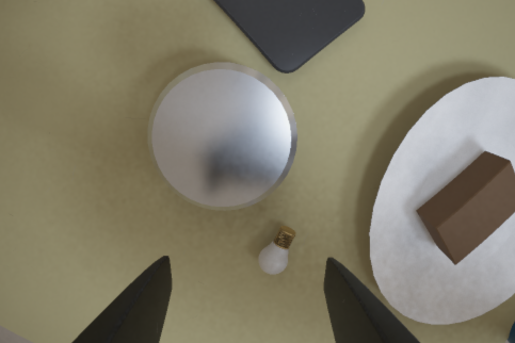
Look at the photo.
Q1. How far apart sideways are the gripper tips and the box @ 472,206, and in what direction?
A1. right: 148mm

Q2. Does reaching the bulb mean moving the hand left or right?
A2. right

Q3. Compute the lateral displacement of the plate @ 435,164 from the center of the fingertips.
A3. right: 133mm

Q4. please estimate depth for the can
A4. 178mm

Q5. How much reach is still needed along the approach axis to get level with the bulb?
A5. 76mm

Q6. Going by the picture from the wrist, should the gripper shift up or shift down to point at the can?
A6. up

